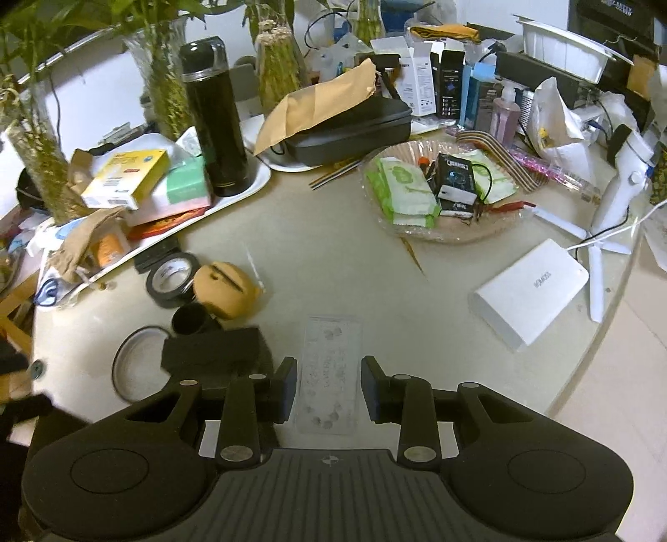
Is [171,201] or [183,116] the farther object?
[183,116]

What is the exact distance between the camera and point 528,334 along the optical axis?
25.0cm

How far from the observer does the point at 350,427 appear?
0.785 ft

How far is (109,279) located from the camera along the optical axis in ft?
1.198

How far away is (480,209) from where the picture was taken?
371 mm

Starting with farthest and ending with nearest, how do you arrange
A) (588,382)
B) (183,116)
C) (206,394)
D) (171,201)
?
(183,116) > (171,201) > (588,382) > (206,394)

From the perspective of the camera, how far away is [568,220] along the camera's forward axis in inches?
14.37

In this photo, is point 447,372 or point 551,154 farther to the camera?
point 551,154

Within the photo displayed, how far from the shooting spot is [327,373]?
0.271 m

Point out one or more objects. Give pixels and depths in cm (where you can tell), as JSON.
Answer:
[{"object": "clear plastic plate", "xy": [334, 334]}, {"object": "white power bank", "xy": [532, 292], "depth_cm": 27.7}, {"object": "pale table", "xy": [334, 259], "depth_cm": 35.6}]

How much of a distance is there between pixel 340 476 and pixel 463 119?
69.8cm

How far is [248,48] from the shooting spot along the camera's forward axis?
75.6cm

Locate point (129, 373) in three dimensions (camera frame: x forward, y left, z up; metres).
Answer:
(0.277, 0.215, -0.090)

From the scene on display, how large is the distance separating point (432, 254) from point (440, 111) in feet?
1.344

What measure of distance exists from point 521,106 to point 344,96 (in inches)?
14.27

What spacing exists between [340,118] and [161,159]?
0.269 metres

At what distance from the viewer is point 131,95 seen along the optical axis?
2.253 feet

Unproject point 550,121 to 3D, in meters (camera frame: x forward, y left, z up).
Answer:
(0.381, -0.384, 0.292)
